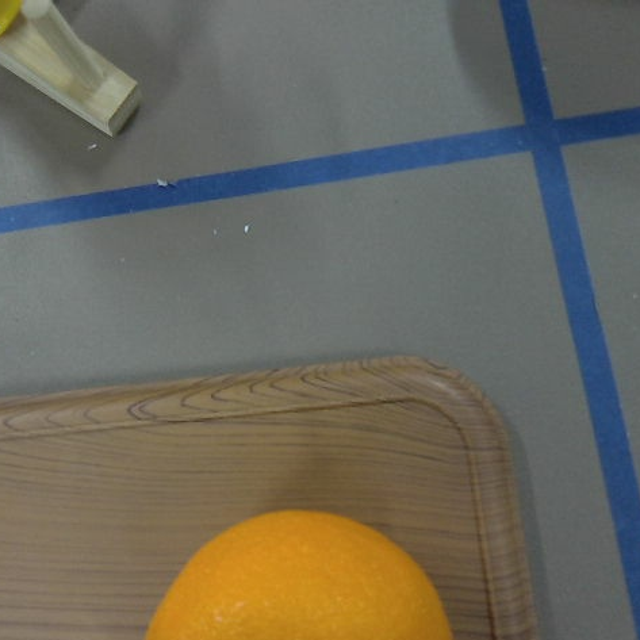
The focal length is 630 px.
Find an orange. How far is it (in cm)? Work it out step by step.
Location: (291, 578)
Endpoints: (176, 579), (428, 579)
Size in the image = 428 - 176 = 252 px
Actual size: about 6.2 cm
Depth = focal length * actual size / size in the image = 630 * 6.2 / 252 = 15.5 cm
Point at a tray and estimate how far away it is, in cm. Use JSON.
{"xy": [33, 521], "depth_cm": 19.9}
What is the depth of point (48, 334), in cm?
22.4
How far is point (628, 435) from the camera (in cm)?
20.0
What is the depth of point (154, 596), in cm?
19.2
